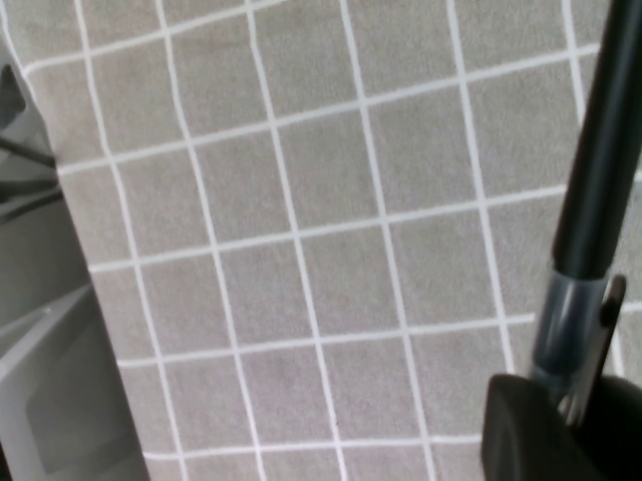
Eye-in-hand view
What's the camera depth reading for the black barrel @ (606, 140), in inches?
Close to 4.5 inches.
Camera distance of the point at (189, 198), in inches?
The point at (189, 198) sits about 10.1 inches away.
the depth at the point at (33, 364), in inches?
It's 13.7 inches away.
